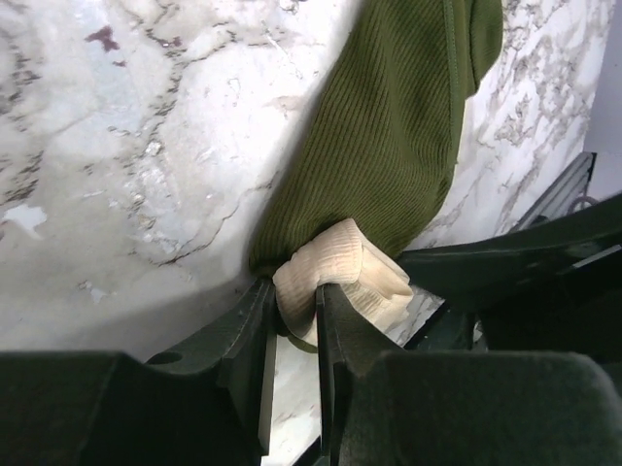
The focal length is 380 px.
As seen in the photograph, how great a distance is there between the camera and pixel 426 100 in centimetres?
16.2

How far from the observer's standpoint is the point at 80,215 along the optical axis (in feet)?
0.322

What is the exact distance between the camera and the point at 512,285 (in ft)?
0.651

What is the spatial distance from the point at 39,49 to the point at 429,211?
0.159m

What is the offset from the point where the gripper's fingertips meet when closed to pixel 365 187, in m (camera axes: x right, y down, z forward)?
(0.028, -0.039, 0.007)

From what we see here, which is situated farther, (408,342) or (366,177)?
(408,342)

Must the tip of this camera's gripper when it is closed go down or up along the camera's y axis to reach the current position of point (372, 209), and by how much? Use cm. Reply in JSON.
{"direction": "up", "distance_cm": 3.1}

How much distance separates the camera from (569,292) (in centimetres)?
19.1

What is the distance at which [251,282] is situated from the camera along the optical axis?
0.486 ft

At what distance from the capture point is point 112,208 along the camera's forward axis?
0.339 feet

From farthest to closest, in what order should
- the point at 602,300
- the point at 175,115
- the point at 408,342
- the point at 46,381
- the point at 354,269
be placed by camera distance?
the point at 408,342 → the point at 602,300 → the point at 354,269 → the point at 175,115 → the point at 46,381

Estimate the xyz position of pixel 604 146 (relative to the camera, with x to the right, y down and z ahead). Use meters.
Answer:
(0.426, -0.135, 0.553)

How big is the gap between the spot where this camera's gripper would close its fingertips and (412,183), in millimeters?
70

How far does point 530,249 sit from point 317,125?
116 millimetres

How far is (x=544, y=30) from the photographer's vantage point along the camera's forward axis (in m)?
0.304

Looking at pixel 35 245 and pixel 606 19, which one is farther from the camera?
pixel 606 19

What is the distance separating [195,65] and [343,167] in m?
0.063

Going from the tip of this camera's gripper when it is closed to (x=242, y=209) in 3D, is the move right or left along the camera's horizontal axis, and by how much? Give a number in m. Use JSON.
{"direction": "left", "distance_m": 0.019}

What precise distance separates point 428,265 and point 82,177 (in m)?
0.149

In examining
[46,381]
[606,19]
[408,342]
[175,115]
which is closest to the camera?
[46,381]

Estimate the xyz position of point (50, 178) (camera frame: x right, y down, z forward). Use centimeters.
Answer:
(-6.4, -1.4, 9.1)

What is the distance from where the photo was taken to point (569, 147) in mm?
479

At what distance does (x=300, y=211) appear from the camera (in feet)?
0.468

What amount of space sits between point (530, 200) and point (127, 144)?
418mm

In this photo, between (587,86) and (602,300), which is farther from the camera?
(587,86)

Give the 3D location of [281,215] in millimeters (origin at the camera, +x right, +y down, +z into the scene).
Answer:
(-12, -8, 142)

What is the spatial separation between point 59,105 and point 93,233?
0.108 ft
